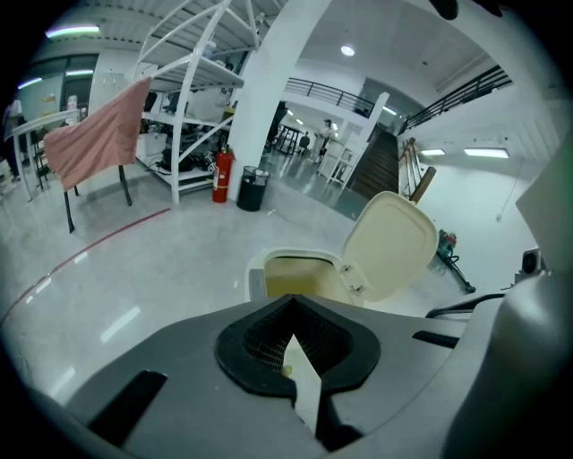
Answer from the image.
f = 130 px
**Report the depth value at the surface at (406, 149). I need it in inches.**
That's 126 inches.

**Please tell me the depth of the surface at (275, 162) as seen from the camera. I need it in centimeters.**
It's about 179 centimeters away.

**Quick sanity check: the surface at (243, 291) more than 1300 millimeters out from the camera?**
nope

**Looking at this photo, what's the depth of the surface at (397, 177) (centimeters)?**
It's 292 centimeters away.

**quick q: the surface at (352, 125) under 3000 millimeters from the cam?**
nope

